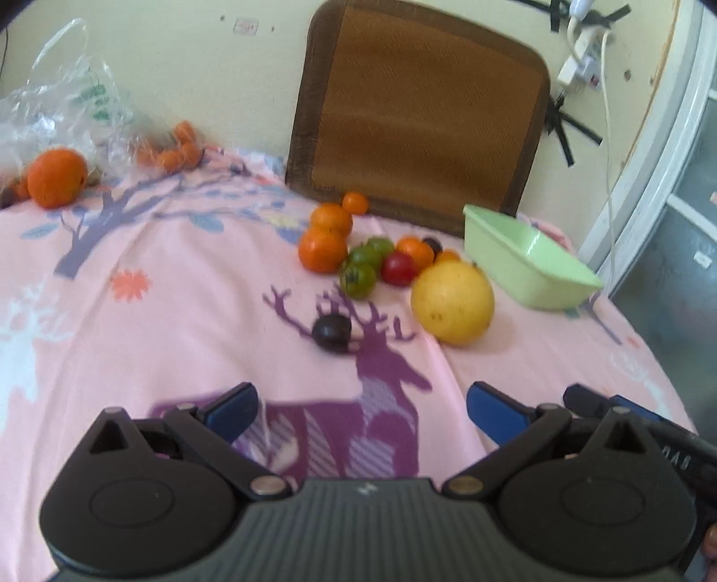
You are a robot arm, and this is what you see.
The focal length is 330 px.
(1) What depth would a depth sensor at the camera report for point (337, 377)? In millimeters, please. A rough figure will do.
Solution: 188 mm.
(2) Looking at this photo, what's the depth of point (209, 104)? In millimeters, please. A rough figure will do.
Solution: 378 mm.
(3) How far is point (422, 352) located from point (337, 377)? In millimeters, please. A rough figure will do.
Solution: 68 mm.
